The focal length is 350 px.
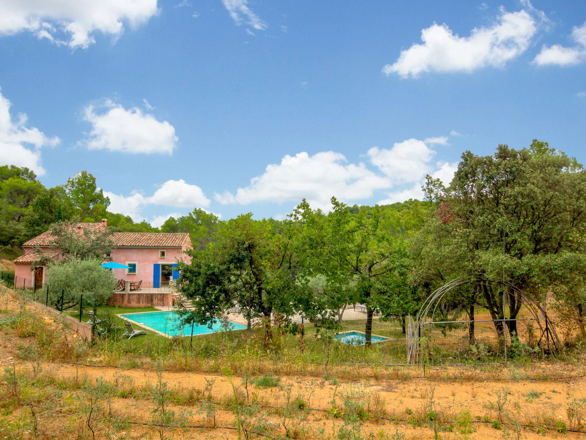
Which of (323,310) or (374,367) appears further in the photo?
(323,310)

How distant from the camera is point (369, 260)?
46.2 feet

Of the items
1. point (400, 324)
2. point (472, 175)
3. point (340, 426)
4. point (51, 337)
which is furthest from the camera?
point (400, 324)

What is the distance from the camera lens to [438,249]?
12.1 m

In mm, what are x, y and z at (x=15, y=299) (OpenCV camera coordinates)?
(-11749, 3359, 14836)

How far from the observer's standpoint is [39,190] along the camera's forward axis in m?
46.8

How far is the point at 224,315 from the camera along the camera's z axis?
17.7m

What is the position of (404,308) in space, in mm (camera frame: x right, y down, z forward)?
(4090, 3242, 12836)

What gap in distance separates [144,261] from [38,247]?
7527 millimetres

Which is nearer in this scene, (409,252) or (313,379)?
(313,379)

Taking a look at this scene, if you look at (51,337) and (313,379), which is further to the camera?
(51,337)

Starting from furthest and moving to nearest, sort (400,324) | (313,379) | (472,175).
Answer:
1. (400,324)
2. (472,175)
3. (313,379)

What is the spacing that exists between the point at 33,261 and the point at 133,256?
22.8ft

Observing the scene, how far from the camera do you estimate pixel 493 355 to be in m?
11.4

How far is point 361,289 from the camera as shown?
528 inches

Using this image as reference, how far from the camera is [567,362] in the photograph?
942cm

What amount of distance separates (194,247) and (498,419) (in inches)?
452

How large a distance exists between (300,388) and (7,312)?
1055 centimetres

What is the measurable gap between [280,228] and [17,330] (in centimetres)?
989

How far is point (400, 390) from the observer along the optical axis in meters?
6.99

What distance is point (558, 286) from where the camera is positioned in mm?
10820

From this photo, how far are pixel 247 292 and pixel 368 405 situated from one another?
328 inches

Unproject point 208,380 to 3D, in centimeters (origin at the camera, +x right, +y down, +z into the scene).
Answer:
(-178, 339, 742)
